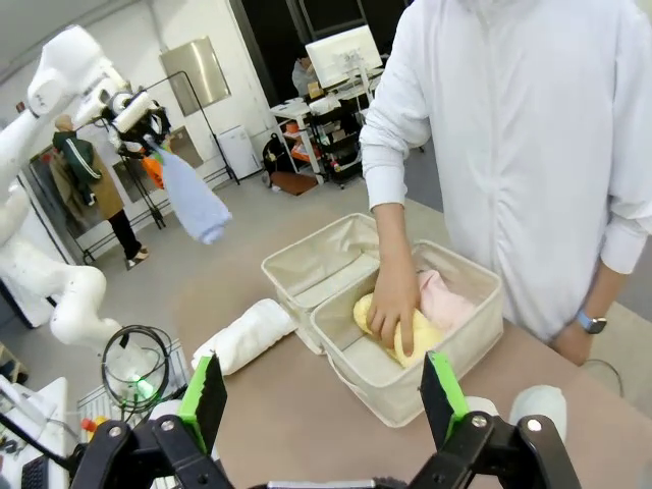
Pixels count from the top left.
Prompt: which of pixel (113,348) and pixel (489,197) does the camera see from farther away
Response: Pixel (113,348).

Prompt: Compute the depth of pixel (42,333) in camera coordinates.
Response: Approximately 302 centimetres.

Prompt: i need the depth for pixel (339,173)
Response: Approximately 330 centimetres.

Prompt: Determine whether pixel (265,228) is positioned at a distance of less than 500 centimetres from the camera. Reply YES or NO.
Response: YES.

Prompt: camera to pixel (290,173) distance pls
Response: Approximately 389 centimetres.

